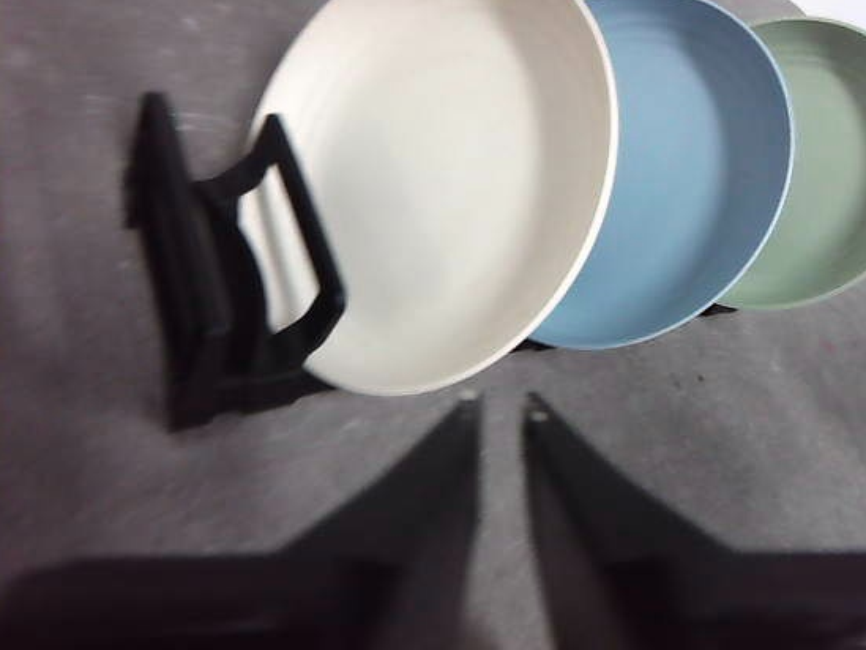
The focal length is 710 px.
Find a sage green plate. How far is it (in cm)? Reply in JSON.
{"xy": [846, 145], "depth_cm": 47.2}
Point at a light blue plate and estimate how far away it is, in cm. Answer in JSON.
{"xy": [696, 161], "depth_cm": 37.7}
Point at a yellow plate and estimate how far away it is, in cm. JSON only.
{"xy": [444, 177], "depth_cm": 33.7}
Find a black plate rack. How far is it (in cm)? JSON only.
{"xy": [191, 287], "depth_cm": 26.2}
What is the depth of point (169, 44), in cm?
43.6
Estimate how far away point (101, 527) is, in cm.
27.1
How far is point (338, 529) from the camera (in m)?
0.08
